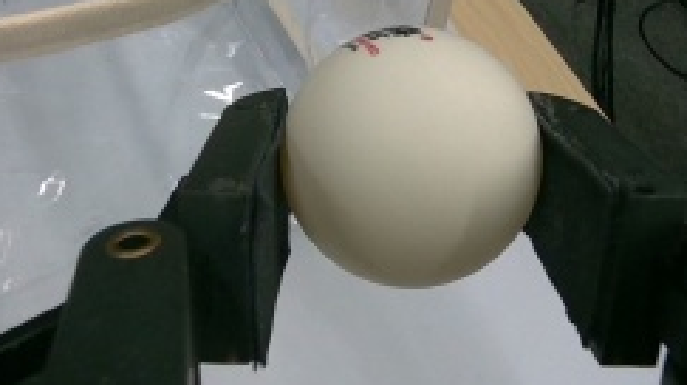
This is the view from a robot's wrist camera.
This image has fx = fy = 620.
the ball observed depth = 8 cm
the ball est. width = 4 cm
